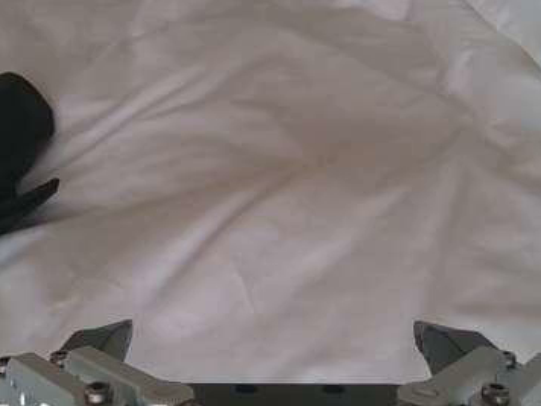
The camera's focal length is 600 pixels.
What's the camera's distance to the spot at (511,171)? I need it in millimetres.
354 millimetres or so.
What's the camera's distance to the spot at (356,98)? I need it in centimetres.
I'd say 47.8 centimetres.
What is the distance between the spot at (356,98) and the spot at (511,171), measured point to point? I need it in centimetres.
Best guess: 15.8 centimetres.
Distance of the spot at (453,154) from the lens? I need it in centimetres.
I'd say 37.5 centimetres.
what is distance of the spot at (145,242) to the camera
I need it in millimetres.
About 371 millimetres.
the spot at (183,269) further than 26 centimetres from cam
Yes.
